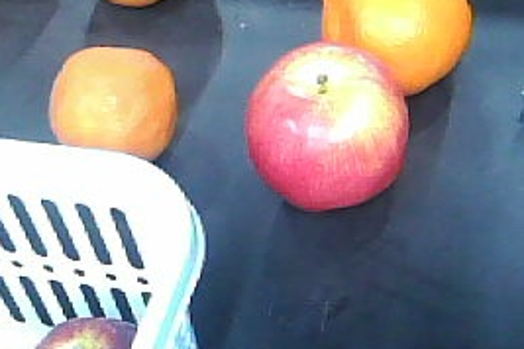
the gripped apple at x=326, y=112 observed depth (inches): 21.2
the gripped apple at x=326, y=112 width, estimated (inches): 3.7
